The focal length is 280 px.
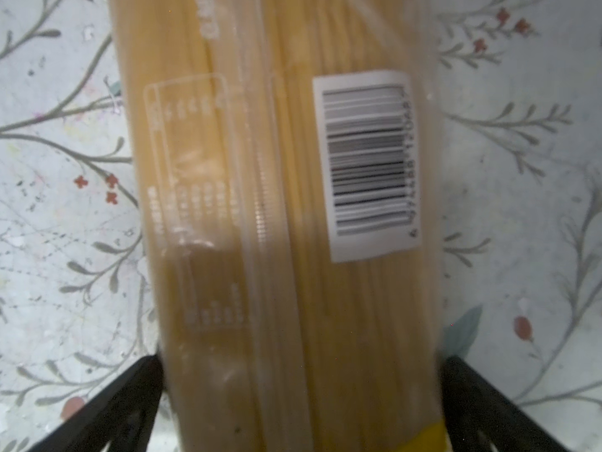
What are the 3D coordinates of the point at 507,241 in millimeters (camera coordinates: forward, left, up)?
(91, -66, -5)

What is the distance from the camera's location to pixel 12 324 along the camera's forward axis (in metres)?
0.097

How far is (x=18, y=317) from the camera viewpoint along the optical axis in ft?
0.317

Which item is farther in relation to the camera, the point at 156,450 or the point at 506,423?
the point at 156,450

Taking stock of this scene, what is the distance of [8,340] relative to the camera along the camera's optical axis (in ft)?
0.321

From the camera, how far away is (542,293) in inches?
3.67

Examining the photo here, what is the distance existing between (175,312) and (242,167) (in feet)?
0.121

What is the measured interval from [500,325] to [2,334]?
168mm

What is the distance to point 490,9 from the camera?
81 mm

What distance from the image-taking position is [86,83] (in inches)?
3.36

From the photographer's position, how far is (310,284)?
6.4 cm

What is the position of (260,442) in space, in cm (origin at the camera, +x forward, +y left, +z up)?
(7.1, 1.0, -4.9)

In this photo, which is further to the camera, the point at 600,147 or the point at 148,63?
the point at 600,147

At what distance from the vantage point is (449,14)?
0.081 m

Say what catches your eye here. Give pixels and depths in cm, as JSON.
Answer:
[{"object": "yellow bag", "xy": [287, 228], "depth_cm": 6.3}]

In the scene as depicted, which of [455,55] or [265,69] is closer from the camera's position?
[265,69]

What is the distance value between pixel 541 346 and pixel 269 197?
0.340ft

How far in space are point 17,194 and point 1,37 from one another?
0.147ft
